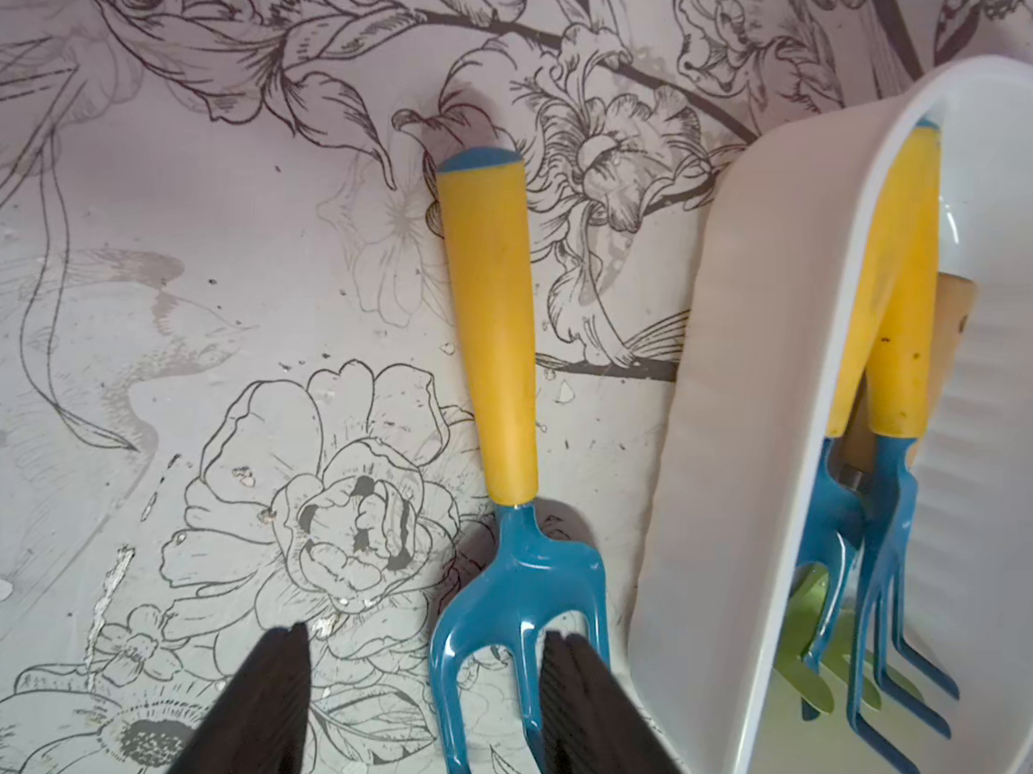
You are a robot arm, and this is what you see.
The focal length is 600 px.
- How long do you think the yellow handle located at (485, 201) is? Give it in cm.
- 10.3 centimeters
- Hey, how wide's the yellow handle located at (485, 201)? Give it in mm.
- 22 millimeters
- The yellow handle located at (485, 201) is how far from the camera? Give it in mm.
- 165 millimeters
